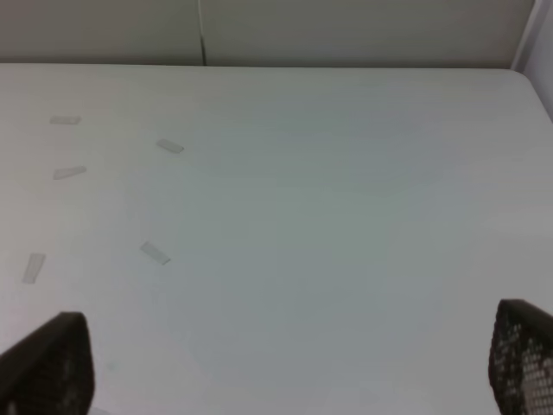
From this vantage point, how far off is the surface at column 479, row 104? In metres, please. The distance between the lens and the surface at column 479, row 104 is 0.634 metres.
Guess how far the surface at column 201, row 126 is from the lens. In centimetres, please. Along the camera's viewing axis, the surface at column 201, row 126 is 60.3 centimetres out.
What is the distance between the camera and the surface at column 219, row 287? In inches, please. From where the picture was taken, the surface at column 219, row 287 is about 17.5 inches away.
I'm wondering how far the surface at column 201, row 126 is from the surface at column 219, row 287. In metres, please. The surface at column 219, row 287 and the surface at column 201, row 126 sit about 0.230 metres from each other.
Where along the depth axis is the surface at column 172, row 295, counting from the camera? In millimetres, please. From the lens, the surface at column 172, row 295 is about 440 millimetres away.
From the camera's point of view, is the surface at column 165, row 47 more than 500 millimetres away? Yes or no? Yes
